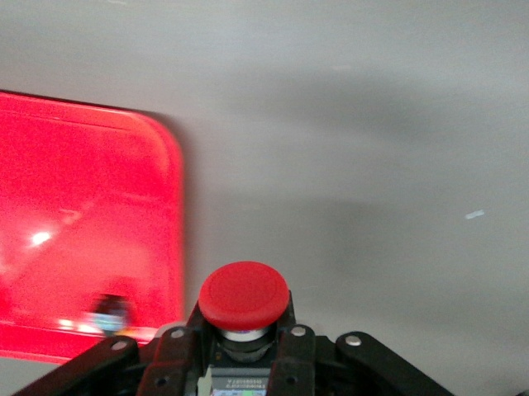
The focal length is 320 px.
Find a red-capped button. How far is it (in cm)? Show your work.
Position in the image: (245, 295)
Edge pixels: (198, 296), (289, 296)
Size in pixels = 289 - 198 = 91 px
Actual size ≈ 3.7 cm
Depth = focal length · actual size / size in pixels = 320 · 3.7 / 91 = 13.0 cm
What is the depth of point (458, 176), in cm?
27.0
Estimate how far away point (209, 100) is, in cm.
25.2
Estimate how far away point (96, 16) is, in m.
0.23
